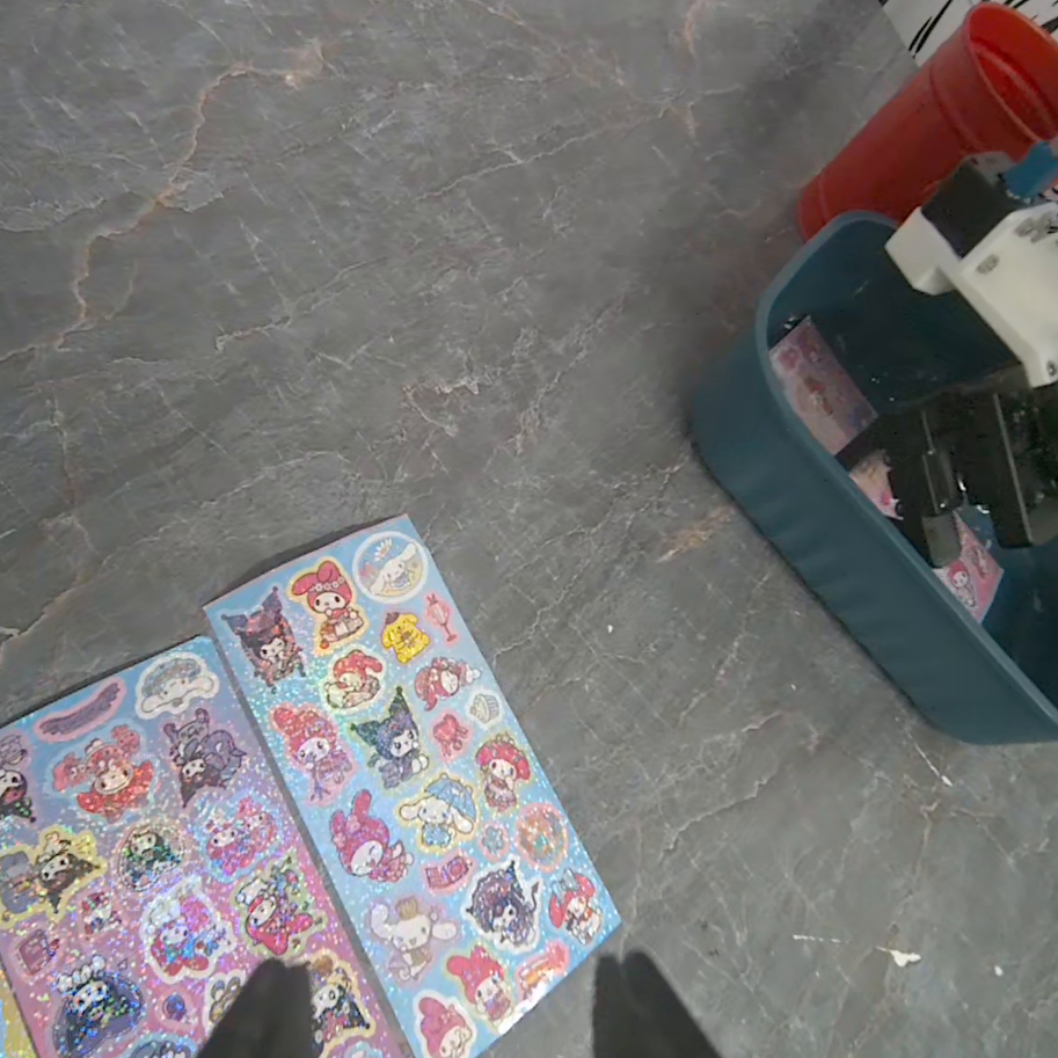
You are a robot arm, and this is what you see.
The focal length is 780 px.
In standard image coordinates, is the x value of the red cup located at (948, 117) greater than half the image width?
Yes
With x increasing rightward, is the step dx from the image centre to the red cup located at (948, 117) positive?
Yes
